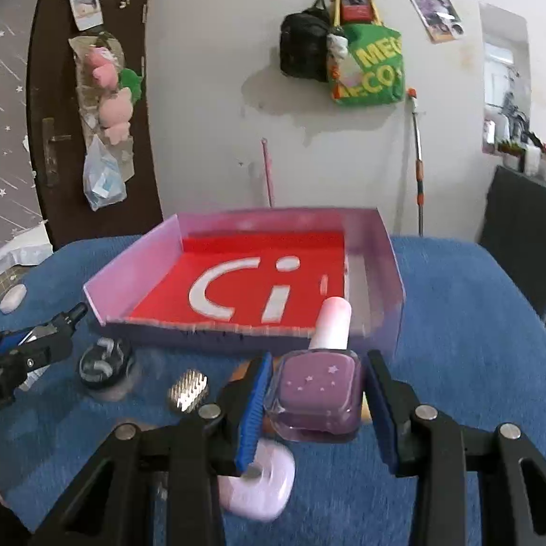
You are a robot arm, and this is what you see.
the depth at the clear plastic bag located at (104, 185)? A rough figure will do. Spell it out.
eighty-five centimetres
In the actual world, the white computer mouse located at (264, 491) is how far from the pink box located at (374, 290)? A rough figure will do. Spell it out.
twenty-five centimetres
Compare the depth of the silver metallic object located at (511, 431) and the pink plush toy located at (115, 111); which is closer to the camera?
the silver metallic object
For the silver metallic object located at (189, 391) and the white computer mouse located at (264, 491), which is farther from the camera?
the silver metallic object
